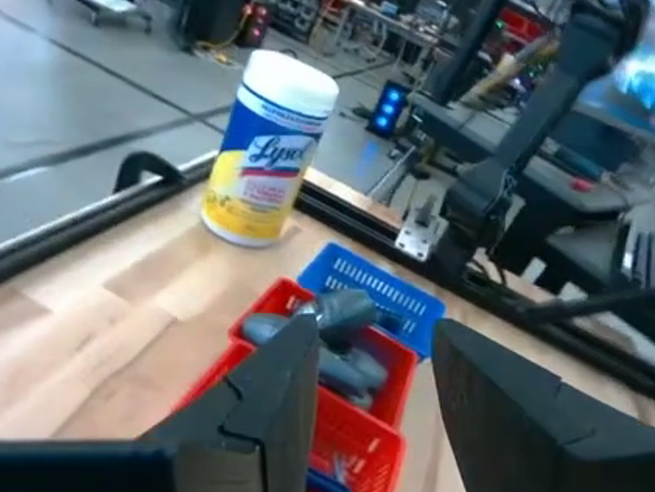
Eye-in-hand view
Q1. What distance is there between the point at <574, 86> and the point at <13, 240>?
a: 62.5 cm
b: 44.4 cm
A1. a: 62.5 cm

Q2. How much distance separates the camera from the point at <13, 240>?
a: 45.3 cm
b: 77.7 cm
A2. a: 45.3 cm

Q3. Which is the more distant of the point at <112, 41> and the point at <574, 86>?
a: the point at <574, 86>
b: the point at <112, 41>
A3. b: the point at <112, 41>

Q4. hey which is further back, the point at <333, 376> or the point at <601, 319>
a: the point at <333, 376>
b: the point at <601, 319>
A4. b: the point at <601, 319>

